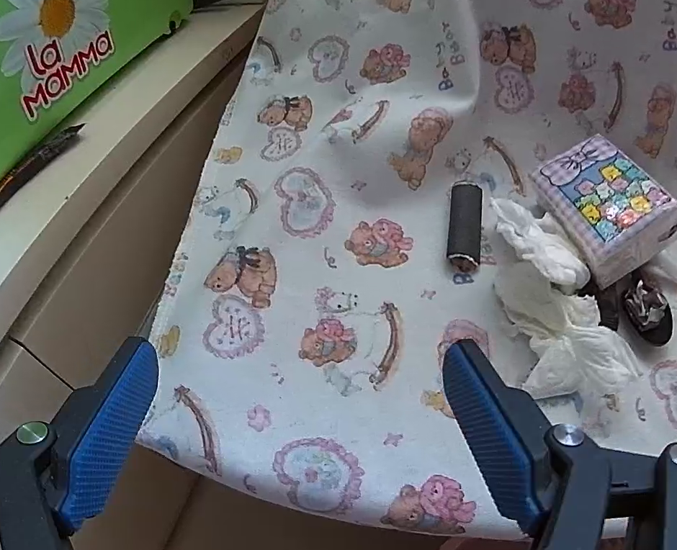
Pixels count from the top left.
depth of point (292, 57) ... 0.28 m.
point (478, 311) distance to camera ... 0.20 m.
depth of point (222, 257) ... 0.20 m.
far object point (184, 191) vs point (465, 466) ... Point (184, 191).
depth reading for point (327, 515) ... 0.15 m.
depth reading for point (598, 165) ... 0.19 m.
